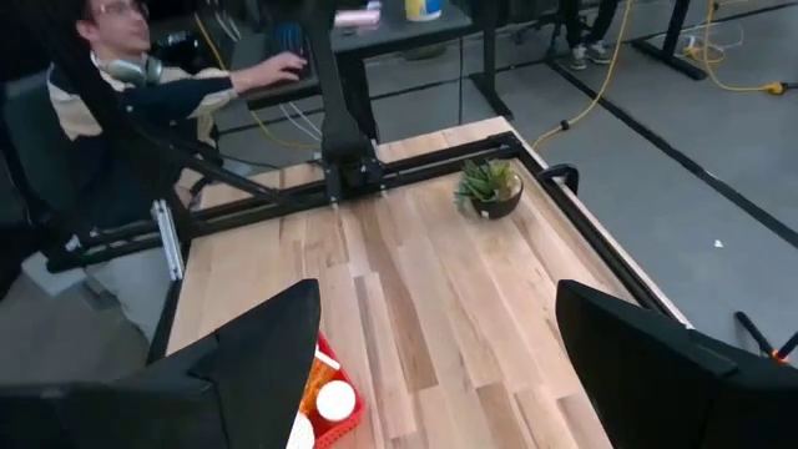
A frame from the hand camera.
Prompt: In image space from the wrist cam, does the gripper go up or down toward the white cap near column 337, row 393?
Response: Camera frame says down.

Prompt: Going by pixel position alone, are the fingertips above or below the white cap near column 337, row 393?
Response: The fingertips appear above the white cap near column 337, row 393 in the frame.

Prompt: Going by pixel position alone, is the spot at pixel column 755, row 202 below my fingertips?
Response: No.

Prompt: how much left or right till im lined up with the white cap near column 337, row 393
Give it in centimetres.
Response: Should be 9.3 centimeters to the left.

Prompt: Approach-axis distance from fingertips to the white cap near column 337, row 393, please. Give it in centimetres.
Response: 28.5 centimeters along the approach axis.

